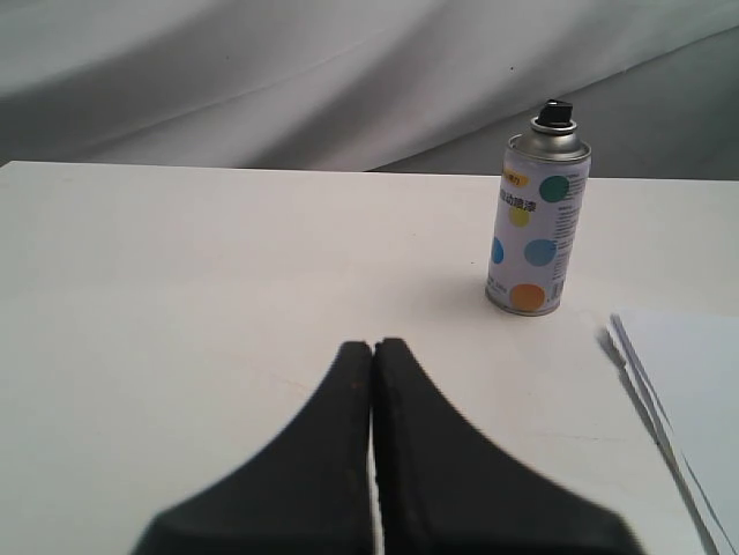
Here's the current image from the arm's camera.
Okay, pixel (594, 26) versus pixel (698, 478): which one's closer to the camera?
pixel (698, 478)
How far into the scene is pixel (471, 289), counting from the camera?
around 48.3 cm
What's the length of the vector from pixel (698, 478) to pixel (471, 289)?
around 21.2 cm
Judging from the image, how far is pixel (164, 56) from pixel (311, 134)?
around 25.1 cm
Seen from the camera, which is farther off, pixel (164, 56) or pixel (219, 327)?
pixel (164, 56)
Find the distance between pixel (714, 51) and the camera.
around 84.3 cm
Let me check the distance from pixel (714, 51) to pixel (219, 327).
around 82.3 cm
